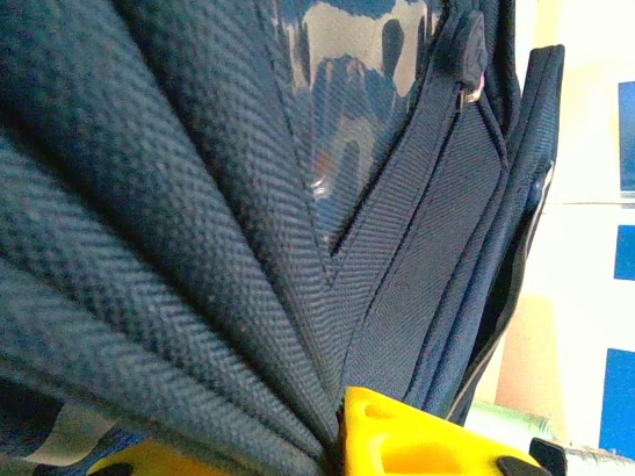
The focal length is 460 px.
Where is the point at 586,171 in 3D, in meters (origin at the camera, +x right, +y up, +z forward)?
(0.429, 0.106, 0.733)

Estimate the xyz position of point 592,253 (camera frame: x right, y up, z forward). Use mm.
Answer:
(456, -26, 761)

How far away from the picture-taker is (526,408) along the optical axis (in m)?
0.71

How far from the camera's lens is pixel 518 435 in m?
0.48

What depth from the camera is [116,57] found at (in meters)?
0.04

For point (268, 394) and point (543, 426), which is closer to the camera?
point (268, 394)

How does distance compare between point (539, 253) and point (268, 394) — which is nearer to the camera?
point (268, 394)

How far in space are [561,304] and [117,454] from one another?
81.1cm

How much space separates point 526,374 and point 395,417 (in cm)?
74.8

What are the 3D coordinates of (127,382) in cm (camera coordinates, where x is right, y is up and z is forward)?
(-2.1, -1.6, 4.9)

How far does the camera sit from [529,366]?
2.401ft

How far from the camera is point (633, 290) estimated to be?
0.71 meters

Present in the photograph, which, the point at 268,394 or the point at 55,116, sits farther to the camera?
the point at 268,394

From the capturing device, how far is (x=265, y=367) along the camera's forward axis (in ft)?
0.21

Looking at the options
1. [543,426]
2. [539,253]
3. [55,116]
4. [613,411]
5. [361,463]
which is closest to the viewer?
[55,116]

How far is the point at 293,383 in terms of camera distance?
0.07 meters

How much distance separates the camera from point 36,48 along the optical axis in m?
0.04

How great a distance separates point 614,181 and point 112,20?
85.5 cm

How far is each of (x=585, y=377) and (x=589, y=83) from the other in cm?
42.4

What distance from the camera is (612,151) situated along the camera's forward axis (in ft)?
2.21

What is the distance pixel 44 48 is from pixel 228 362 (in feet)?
0.14

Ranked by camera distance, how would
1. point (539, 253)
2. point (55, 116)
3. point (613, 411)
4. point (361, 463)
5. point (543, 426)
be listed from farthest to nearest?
point (539, 253), point (613, 411), point (543, 426), point (361, 463), point (55, 116)

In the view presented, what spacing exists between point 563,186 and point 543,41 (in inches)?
12.70
